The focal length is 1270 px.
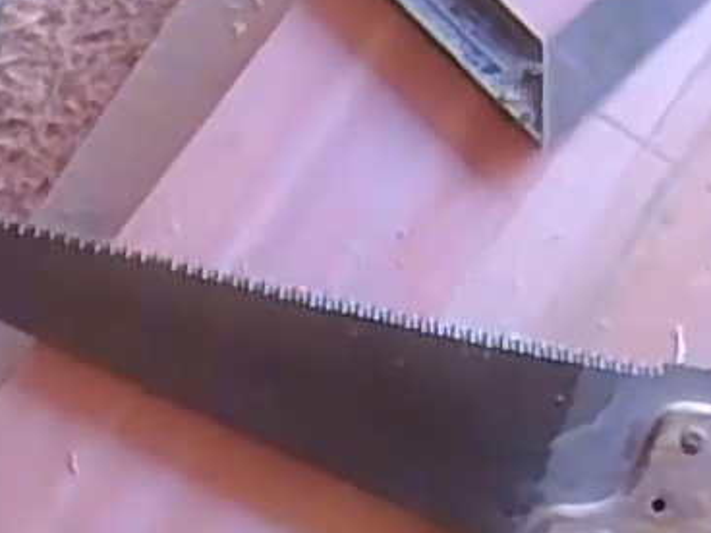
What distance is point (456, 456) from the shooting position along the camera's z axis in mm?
610

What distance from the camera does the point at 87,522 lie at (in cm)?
62.9

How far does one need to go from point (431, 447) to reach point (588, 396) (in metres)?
0.078

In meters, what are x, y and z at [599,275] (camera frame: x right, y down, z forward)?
(0.121, 0.005, 0.622)

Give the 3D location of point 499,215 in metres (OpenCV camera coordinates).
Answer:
(0.072, -0.025, 0.629)

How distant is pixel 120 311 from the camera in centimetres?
63.1

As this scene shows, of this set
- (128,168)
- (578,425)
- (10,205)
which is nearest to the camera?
(578,425)

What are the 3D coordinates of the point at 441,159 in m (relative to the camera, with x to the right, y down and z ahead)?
(0.043, -0.054, 0.637)

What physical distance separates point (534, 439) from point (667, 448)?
63 millimetres

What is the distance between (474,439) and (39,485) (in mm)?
210

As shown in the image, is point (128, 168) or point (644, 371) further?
point (128, 168)

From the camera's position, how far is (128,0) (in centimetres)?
82.5

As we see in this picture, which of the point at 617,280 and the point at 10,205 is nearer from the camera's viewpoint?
the point at 617,280

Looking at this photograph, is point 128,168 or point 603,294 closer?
point 603,294

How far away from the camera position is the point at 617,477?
0.594 meters

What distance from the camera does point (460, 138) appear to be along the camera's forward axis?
25.07 inches

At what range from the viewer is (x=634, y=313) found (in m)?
0.618

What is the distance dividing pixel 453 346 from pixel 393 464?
0.205 feet

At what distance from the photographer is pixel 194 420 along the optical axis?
2.049 feet

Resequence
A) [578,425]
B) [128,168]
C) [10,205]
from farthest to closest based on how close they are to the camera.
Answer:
[10,205]
[128,168]
[578,425]

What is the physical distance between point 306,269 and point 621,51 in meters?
0.194

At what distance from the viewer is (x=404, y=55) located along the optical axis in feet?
2.114

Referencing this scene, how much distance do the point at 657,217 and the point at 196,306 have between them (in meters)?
0.232
